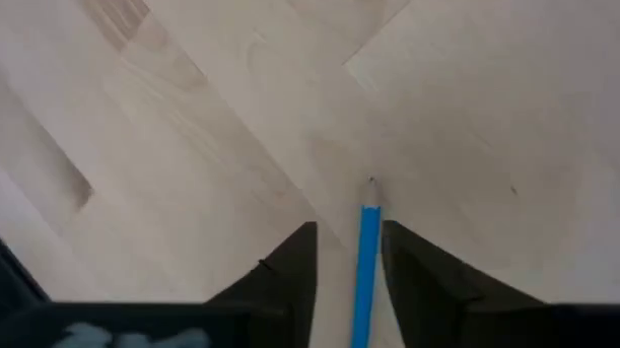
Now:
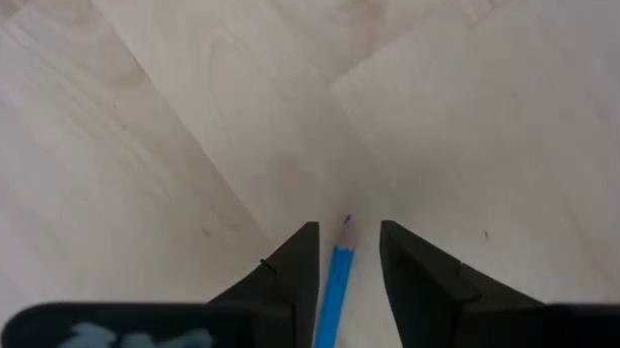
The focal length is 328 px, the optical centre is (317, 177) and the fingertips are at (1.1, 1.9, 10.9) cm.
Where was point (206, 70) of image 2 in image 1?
[248, 68]
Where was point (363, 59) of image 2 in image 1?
[370, 38]
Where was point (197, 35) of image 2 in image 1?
[239, 40]
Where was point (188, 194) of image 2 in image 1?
[245, 171]
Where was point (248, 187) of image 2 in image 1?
[289, 161]
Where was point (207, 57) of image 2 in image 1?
[247, 57]
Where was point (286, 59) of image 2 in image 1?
[306, 49]
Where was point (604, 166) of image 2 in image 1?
out of view
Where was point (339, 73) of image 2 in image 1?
[350, 54]
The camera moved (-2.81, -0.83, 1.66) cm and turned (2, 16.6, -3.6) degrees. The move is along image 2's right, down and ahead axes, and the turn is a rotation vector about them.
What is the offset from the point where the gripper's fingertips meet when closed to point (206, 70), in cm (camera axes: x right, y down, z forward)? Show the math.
In image 1: (248, 68)
Lens distortion: small
Corrected for the turn = (248, 68) rotated by (-2, -16.6, 3.6) degrees = (148, 62)
Shift in x = 148 - 206 = -58 px
Pixels from centre = 148 - 317 = -169 px
Depth = (focal length * move right - pixels from centre * move ahead) / shift = (328 * (-2.81) - (-169) * 1.66) / (-58) = (-921.68 - (-280.54)) / (-58) = -641.14 / (-58) = 11.1 cm
Right of the camera = (x - centre x) * depth / focal length = (206 - 317) * 11.1 / 328 = -3.8 cm
Down from the camera = (y - centre y) * depth / focal length = (70 - 177) * 11.1 / 328 = -3.6 cm
From the fingertips = (right, down, depth) - fingertips = (-3.8, -3.6, 11.1) - (1.1, 1.9, 10.9) = (-4.9, -5.5, 0.2) cm
If I closed now, would that point be between the fingertips? no
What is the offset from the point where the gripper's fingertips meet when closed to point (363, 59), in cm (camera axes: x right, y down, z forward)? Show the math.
In image 1: (370, 38)
Lens distortion: small
Corrected for the turn = (370, 38) rotated by (-2, -16.6, 3.6) degrees = (282, 53)
Shift in x = 282 - 363 = -81 px
Pixels from centre = 282 - 317 = -35 px
Depth = (focal length * move right - pixels from centre * move ahead) / shift = (328 * (-2.81) - (-35) * 1.66) / (-81) = (-921.68 - (-58.1)) / (-81) = -863.58 / (-81) = 10.7 cm
Right of the camera = (x - centre x) * depth / focal length = (363 - 317) * 10.7 / 328 = 1.5 cm
Down from the camera = (y - centre y) * depth / focal length = (59 - 177) * 10.7 / 328 = -3.8 cm
From the fingertips = (right, down, depth) - fingertips = (1.5, -3.8, 10.7) - (1.1, 1.9, 10.9) = (0.4, -5.7, -0.2) cm
If I closed now, would that point be between the fingertips? no
